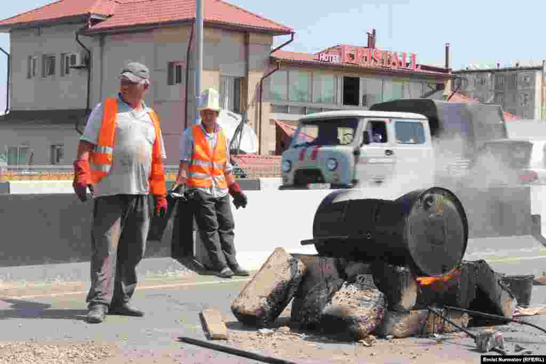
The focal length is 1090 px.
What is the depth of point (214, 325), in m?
7.69
